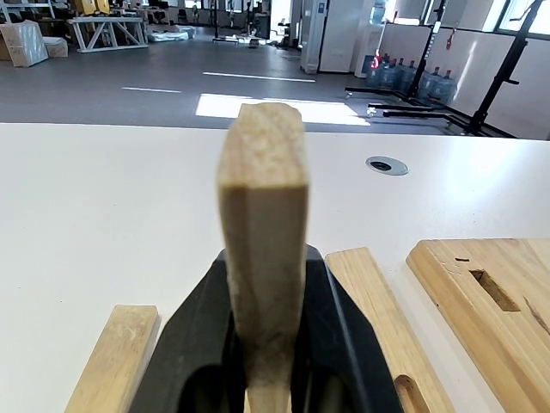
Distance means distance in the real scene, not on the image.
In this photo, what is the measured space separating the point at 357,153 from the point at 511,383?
0.33m

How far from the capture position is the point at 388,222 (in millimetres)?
272

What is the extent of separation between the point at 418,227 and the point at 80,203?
34.3cm

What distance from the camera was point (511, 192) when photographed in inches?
13.44

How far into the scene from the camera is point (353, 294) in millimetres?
170

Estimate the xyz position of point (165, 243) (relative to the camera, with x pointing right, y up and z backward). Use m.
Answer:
(-0.095, -0.015, -0.227)

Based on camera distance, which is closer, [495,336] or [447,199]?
[495,336]

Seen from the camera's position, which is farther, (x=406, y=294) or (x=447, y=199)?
(x=447, y=199)

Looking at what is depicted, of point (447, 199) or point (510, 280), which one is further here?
point (447, 199)

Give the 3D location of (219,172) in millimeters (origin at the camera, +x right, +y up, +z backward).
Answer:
(-10, 9, -46)

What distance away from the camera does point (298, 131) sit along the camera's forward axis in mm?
51

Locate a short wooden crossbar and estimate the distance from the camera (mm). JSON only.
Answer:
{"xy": [262, 215], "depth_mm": 47}

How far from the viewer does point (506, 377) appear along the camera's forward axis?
0.14m

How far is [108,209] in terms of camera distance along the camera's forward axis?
0.844 ft

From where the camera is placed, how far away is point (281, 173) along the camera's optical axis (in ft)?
0.15

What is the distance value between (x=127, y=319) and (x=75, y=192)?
194 mm

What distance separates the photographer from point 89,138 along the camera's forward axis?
0.38 meters

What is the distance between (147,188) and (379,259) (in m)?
0.25
